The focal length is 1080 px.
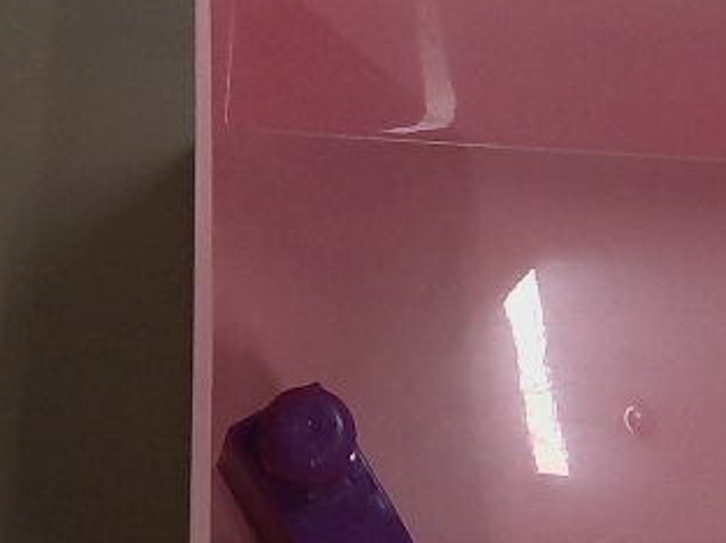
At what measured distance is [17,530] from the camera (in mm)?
321

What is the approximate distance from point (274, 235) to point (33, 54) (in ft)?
0.375

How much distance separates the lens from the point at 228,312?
364mm

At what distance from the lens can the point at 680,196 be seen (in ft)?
1.400

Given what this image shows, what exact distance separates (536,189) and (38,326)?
0.190m

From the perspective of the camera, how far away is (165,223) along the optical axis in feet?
1.231

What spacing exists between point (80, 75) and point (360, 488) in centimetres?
19.1

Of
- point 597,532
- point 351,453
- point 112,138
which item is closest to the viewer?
point 351,453

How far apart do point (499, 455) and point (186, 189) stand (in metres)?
0.142

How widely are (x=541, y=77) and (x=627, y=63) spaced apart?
30 mm

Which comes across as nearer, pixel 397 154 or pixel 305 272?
pixel 305 272

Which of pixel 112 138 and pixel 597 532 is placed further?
pixel 112 138

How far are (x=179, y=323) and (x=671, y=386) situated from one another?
174 millimetres

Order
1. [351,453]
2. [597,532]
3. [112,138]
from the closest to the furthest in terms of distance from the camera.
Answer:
1. [351,453]
2. [597,532]
3. [112,138]

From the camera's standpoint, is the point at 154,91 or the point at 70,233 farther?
the point at 154,91

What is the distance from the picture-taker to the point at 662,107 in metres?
0.404

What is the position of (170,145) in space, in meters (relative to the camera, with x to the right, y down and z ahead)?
(-0.070, -0.046, 0.389)

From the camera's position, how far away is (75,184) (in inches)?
14.72

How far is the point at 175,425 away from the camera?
345 millimetres

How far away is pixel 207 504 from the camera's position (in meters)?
0.235

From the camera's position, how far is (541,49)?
36.9 centimetres

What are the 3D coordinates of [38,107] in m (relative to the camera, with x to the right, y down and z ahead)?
(-0.117, -0.059, 0.384)

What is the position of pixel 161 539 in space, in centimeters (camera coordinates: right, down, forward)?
(-6.1, 8.1, 32.9)
